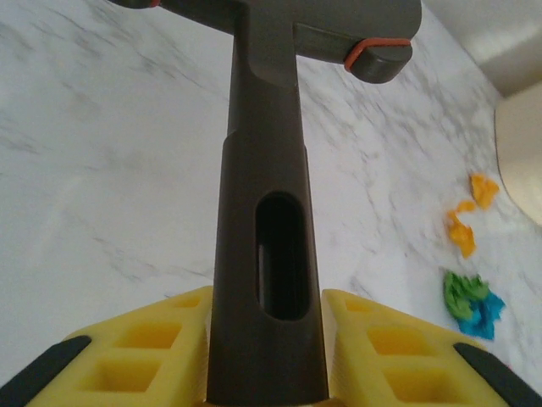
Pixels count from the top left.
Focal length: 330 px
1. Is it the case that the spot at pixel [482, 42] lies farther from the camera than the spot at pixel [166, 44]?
yes
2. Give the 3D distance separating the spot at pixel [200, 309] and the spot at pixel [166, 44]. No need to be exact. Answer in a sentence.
I'd say 20 cm.
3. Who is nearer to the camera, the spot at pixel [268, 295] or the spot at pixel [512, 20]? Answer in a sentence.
The spot at pixel [268, 295] is the nearer one.
